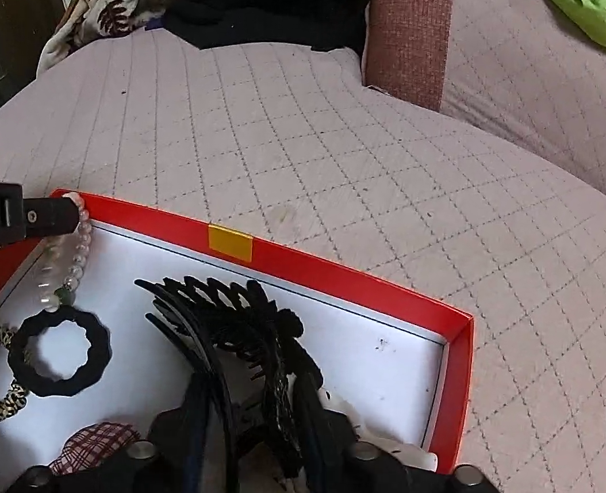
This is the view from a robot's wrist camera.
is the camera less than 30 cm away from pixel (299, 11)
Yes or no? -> No.
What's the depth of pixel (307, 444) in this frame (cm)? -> Pixel (307, 444) sits about 7.6 cm away.
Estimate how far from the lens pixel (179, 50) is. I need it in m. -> Close to 0.404 m.
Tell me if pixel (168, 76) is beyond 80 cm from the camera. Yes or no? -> No.
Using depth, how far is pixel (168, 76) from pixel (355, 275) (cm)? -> My estimate is 33.9 cm.
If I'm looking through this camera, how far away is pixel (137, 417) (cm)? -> Roughly 13.3 cm from the viewpoint.
